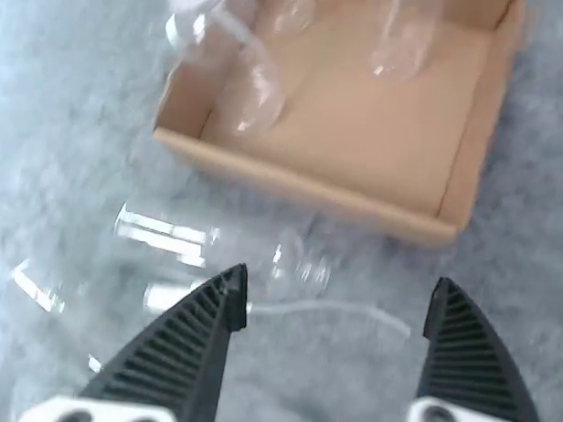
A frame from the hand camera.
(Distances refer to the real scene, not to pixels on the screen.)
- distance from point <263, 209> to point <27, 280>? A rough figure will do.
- 15 cm
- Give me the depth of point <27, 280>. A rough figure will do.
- 26 cm
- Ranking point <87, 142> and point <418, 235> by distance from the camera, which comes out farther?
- Point <87, 142>
